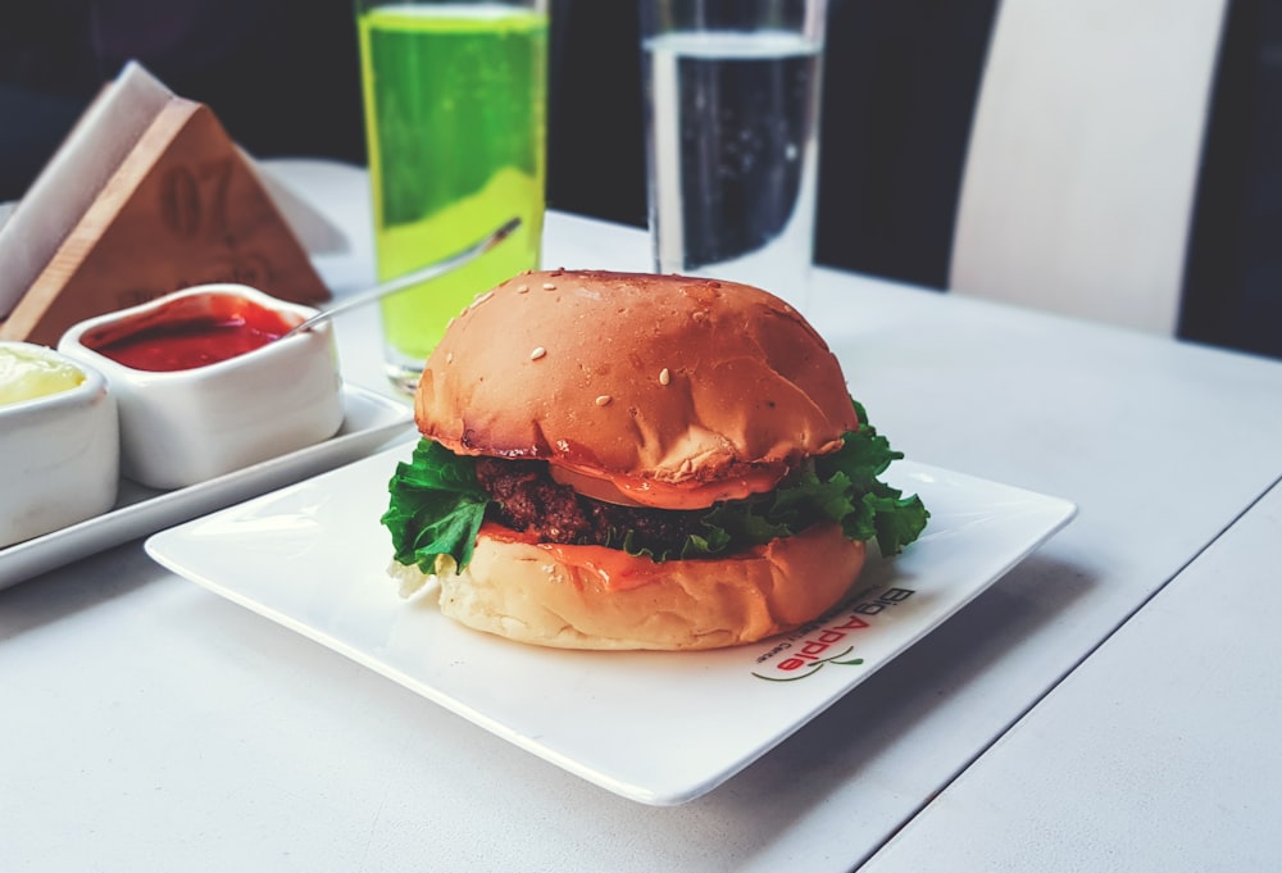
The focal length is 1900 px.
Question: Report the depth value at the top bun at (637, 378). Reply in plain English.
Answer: In camera coordinates, the top bun at (637, 378) has a depth of 48.5 centimetres.

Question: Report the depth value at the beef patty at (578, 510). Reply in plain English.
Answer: In camera coordinates, the beef patty at (578, 510) has a depth of 50.0 centimetres.

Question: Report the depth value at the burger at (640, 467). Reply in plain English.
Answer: In camera coordinates, the burger at (640, 467) has a depth of 48.4 centimetres.

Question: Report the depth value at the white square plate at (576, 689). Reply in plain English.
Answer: In camera coordinates, the white square plate at (576, 689) has a depth of 47.2 centimetres.

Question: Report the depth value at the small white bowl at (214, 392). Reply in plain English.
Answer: In camera coordinates, the small white bowl at (214, 392) has a depth of 56.6 centimetres.

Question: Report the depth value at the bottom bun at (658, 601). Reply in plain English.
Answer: In camera coordinates, the bottom bun at (658, 601) has a depth of 48.1 centimetres.

